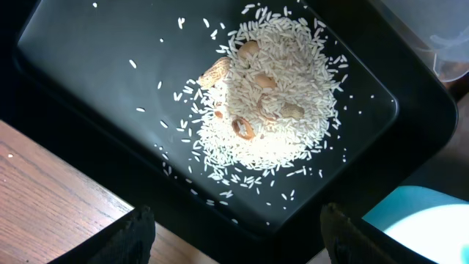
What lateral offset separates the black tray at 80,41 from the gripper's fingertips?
left 0.109 m

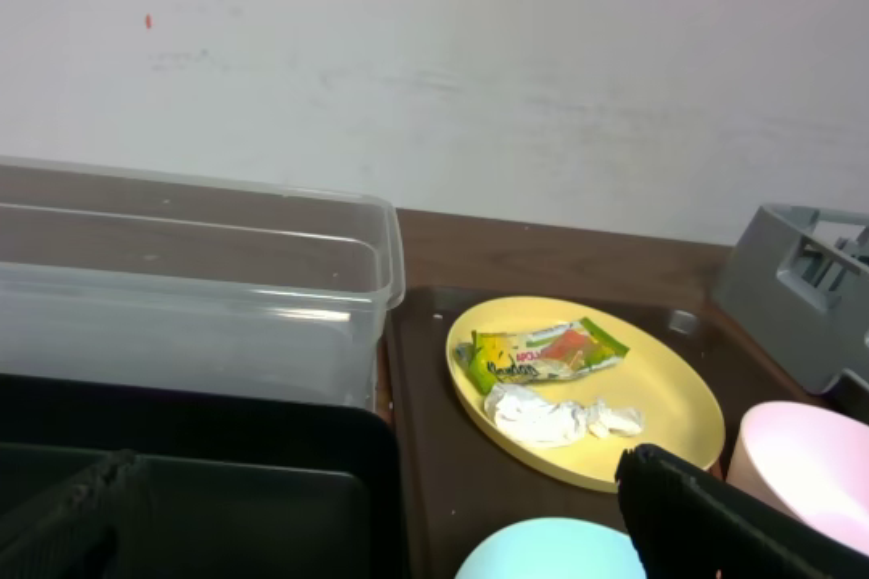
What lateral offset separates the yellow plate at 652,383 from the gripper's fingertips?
right 0.196 m

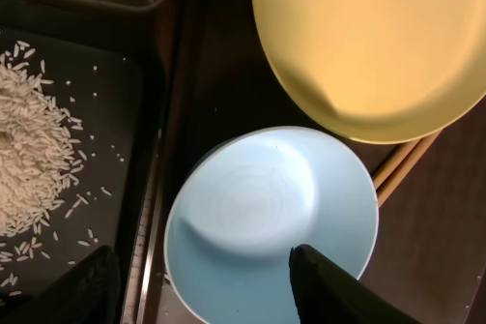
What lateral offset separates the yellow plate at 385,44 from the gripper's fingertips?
right 0.120 m

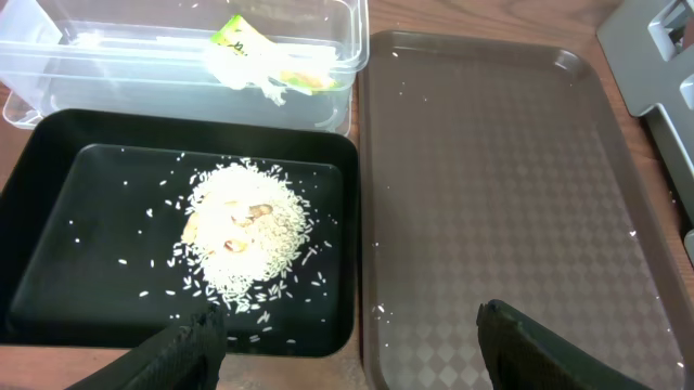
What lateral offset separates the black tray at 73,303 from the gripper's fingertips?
left 0.215 m

